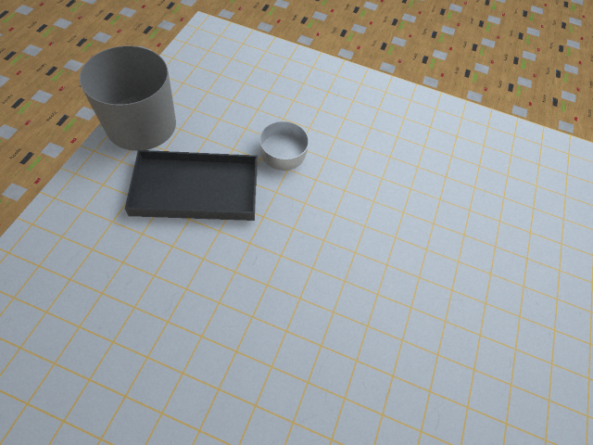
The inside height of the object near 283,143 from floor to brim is 26 mm.
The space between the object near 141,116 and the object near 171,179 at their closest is 14 mm.
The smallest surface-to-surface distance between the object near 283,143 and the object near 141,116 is 140 mm.
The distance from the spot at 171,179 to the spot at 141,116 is 99 mm.
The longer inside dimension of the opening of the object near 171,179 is 173 mm.
